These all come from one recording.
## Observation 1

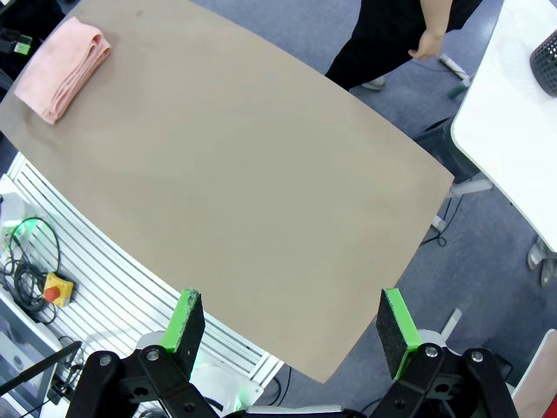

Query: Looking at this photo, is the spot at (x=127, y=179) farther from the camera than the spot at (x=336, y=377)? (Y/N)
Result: N.
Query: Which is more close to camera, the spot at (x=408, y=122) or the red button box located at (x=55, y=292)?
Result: The red button box located at (x=55, y=292).
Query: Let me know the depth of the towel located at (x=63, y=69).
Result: 612 mm.
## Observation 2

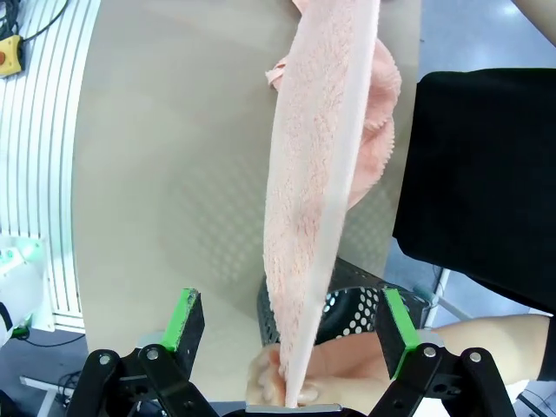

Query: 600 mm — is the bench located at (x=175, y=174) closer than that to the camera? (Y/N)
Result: Y.
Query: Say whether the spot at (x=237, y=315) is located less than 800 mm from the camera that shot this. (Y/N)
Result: Y.
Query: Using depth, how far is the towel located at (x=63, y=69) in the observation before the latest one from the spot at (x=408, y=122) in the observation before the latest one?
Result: 1716 mm.
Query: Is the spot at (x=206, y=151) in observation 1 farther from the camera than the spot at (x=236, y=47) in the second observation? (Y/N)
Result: Y.
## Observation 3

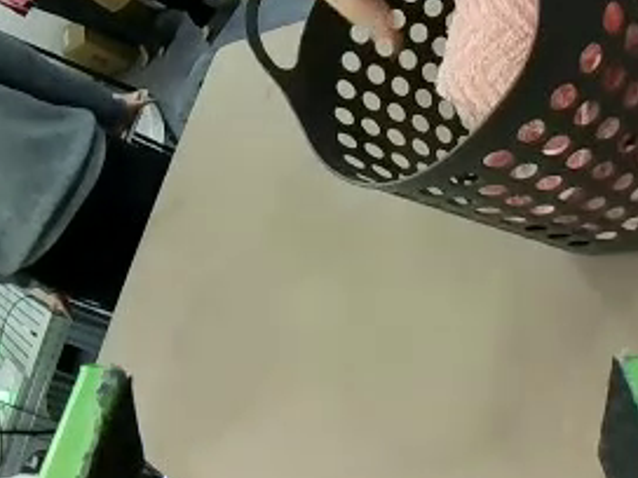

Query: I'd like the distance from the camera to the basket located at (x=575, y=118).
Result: 387 mm.
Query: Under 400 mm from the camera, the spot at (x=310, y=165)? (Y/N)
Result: N.
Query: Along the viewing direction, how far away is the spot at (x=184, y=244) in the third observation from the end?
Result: 657 mm.
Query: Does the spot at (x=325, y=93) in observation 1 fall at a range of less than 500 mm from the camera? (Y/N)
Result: N.
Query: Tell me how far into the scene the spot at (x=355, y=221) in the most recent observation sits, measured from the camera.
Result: 822 mm.
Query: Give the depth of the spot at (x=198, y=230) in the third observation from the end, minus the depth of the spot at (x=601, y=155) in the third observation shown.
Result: 250 mm.
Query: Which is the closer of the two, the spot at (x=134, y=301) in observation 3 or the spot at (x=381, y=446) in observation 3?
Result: The spot at (x=381, y=446) in observation 3.
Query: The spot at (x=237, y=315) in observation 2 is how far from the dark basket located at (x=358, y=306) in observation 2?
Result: 234 mm.
